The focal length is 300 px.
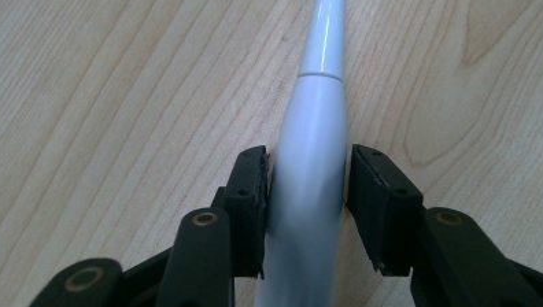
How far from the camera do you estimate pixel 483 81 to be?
10.7 cm

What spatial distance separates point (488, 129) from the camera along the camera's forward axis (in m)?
0.106

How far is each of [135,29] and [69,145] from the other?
5.5 centimetres

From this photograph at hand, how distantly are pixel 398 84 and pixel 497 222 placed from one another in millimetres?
61

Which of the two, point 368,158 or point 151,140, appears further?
point 151,140

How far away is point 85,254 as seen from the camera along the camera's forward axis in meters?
0.119

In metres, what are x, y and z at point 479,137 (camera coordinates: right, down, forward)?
(0.076, -0.006, 0.106)

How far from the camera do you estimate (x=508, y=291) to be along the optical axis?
0.049 metres

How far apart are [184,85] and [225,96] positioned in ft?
0.057

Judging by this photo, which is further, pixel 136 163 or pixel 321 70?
pixel 136 163

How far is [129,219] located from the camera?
11.8 centimetres

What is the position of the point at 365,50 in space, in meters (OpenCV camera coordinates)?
(0.036, -0.039, 0.112)

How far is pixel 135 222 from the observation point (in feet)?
0.385

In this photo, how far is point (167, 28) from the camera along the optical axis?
120 mm

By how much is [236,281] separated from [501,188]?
102 mm

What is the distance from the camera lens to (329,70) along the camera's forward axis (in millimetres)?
86

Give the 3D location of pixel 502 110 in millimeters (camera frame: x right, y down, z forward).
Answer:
(84, -16, 106)

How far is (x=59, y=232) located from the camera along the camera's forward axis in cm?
12.1

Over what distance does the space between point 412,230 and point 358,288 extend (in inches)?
1.89

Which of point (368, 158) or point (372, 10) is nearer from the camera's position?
point (368, 158)

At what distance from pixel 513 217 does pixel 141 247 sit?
5.45 inches
